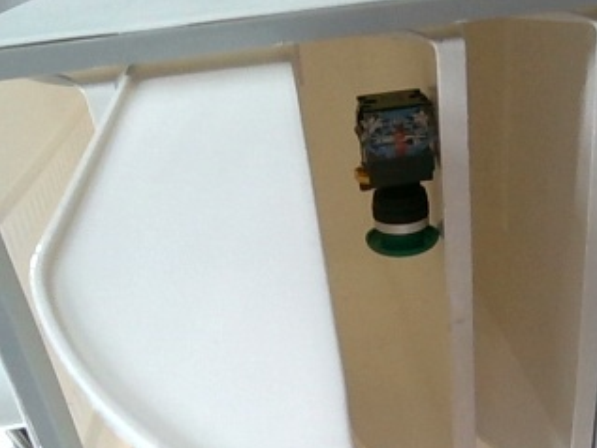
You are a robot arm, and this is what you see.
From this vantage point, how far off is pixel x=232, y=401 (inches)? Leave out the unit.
5.4

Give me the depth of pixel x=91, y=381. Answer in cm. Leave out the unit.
14.7

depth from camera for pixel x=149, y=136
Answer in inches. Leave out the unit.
9.4

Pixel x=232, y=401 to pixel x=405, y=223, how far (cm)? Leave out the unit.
24.3

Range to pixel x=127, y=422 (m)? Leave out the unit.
0.136

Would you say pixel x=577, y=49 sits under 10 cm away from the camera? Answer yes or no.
no

